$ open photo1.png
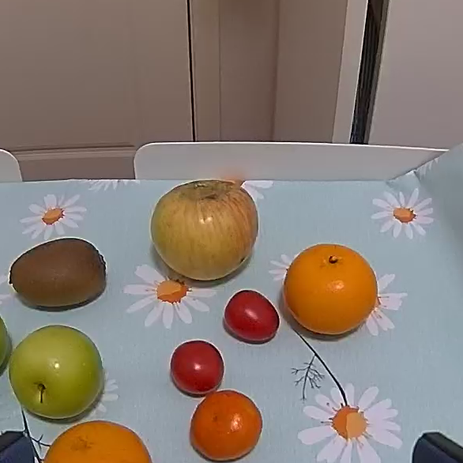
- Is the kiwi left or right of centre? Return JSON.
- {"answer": "left"}
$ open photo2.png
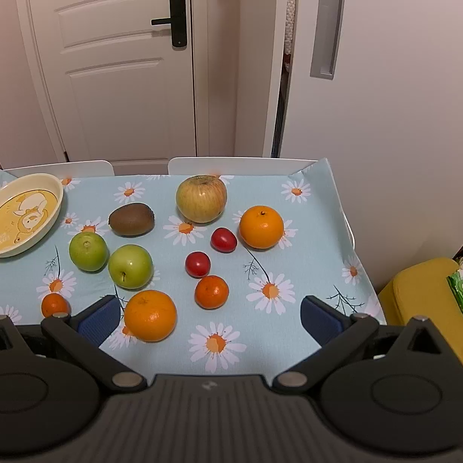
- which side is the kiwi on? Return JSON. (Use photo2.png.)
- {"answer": "left"}
